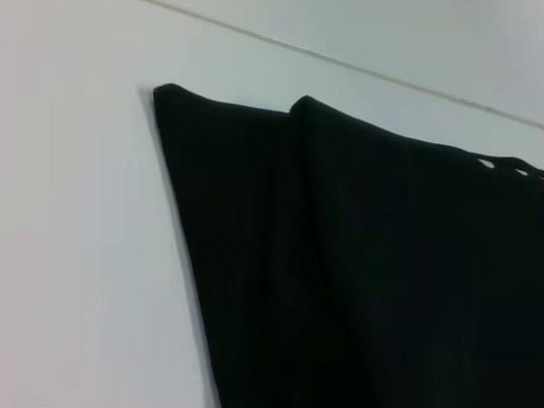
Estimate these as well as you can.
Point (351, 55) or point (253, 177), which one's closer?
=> Point (253, 177) is the nearer one.
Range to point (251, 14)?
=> Roughly 0.394 m from the viewpoint.
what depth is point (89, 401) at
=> I'd estimate 0.194 m.
